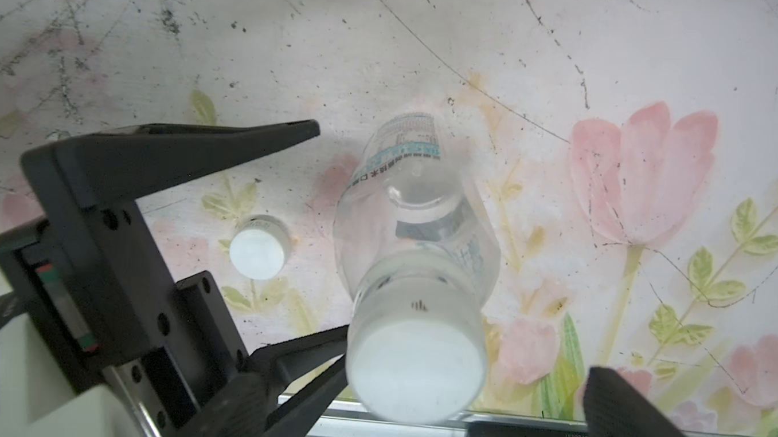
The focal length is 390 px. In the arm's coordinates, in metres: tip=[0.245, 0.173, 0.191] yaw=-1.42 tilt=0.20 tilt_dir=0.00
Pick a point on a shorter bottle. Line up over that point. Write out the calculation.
Shorter bottle: at (434, 334)
Spot straight below the gripper: (421, 363)
Gap right in the image ≈ 0.003 m
Gap up in the image ≈ 0.009 m
Image right, in the arm's axes = (cos(yaw), sin(yaw)) = (cos(-1.42), sin(-1.42)) = (0.150, -0.989)
Image up, in the arm's axes = (-sin(yaw), cos(yaw)) = (0.989, 0.150)
Move = gap right * image right + gap up * image up = 0.003 * (0.150, -0.989) + 0.009 * (0.989, 0.150) = (0.009, -0.002) m
Goal = tip + move = (0.245, 0.173) + (0.009, -0.002) = (0.254, 0.171) m
Length of the move = sqrt(0.009^2 + (-0.002)^2) = 0.009 m
Lined up before moving (within 0.02 m)? 0.009 < 0.02, so yes
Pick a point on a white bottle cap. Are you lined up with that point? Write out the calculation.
White bottle cap: at (259, 245)
Spot straight below the gripper: (421, 363)
Gap right in the image ≈ -0.111 m
Gap up in the image ≈ -0.045 m (as if seen from straight overhead; perspective puts the point's pixel above the landing spot)
Image right, in the arm's axes = (cos(yaw), sin(yaw)) = (cos(-1.42), sin(-1.42)) = (0.150, -0.989)
Image up, in the arm's axes = (-sin(yaw), cos(yaw)) = (0.989, 0.150)
Move = gap right * image right + gap up * image up = -0.111 * (0.150, -0.989) + (-0.045) * (0.989, 0.150) = (-0.061, 0.103) m
Goal = tip + move = (0.245, 0.173) + (-0.061, 0.103) = (0.184, 0.276) m
Length of the move = sqrt((-0.061)^2 + 0.103^2) = 0.120 m
Lined up (within 0.02 m)? 0.120 >= 0.02, so no
